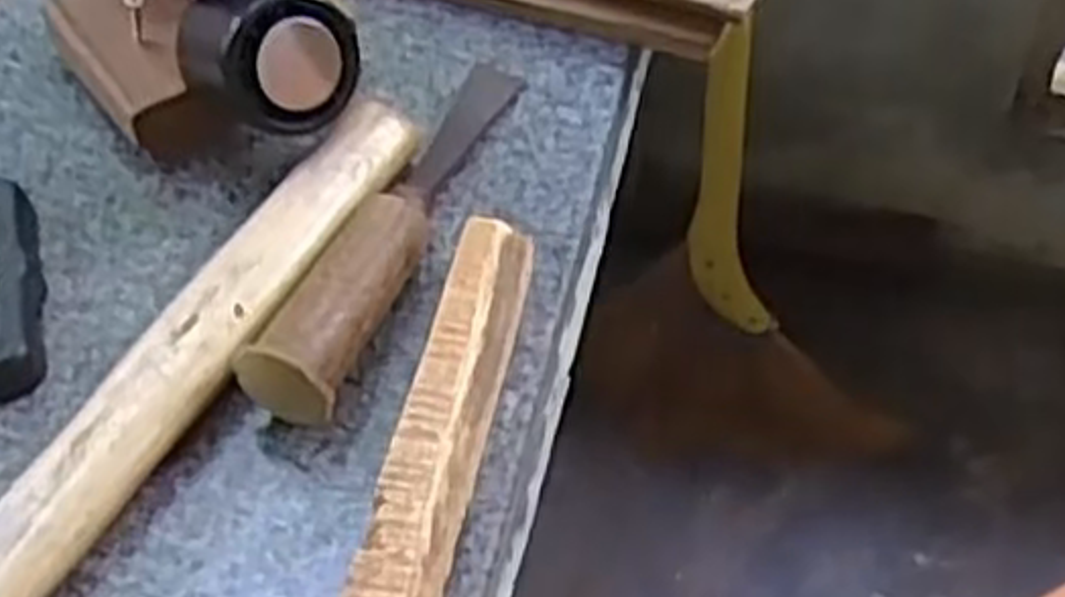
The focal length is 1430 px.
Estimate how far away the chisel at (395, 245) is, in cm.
58.8
